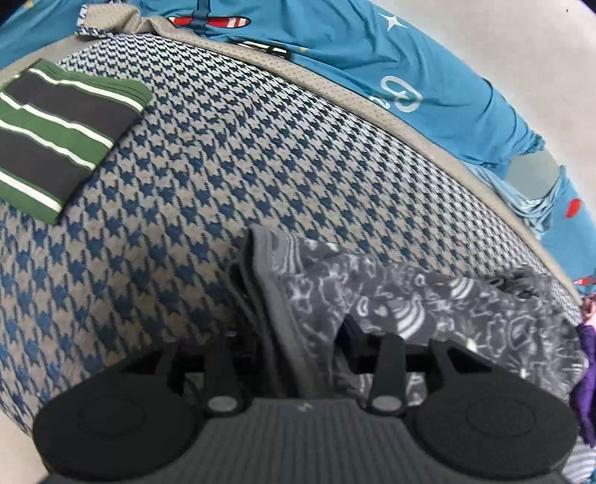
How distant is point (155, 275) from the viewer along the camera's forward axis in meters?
0.167

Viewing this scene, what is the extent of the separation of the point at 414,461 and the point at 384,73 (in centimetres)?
47.6

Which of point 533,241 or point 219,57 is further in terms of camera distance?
point 533,241

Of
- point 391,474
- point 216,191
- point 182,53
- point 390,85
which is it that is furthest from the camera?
point 390,85

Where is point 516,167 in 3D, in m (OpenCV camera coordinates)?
(0.403, -0.171, 0.395)

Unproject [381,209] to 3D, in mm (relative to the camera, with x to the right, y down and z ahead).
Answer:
(85, -53, 297)

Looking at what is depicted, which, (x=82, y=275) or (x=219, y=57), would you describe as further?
(x=219, y=57)

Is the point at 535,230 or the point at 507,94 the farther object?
the point at 535,230

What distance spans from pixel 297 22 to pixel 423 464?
1.649 feet

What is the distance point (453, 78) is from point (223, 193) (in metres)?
0.410

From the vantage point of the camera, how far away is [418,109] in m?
0.387

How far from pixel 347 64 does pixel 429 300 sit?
0.378 metres

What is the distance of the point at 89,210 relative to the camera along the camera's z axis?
0.536 ft

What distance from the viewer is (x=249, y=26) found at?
34.0cm

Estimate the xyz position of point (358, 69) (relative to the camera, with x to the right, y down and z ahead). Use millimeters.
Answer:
(86, -303, 368)

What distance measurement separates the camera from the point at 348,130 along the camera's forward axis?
13.62 inches

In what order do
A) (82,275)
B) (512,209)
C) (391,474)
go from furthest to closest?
(512,209) → (82,275) → (391,474)

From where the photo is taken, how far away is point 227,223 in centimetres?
21.3

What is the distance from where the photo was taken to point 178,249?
185 millimetres

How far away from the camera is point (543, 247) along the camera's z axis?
1.503 ft

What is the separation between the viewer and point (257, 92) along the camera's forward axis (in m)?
0.313

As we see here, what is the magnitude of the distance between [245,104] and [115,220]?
20.3 cm

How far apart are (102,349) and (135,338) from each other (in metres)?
0.024
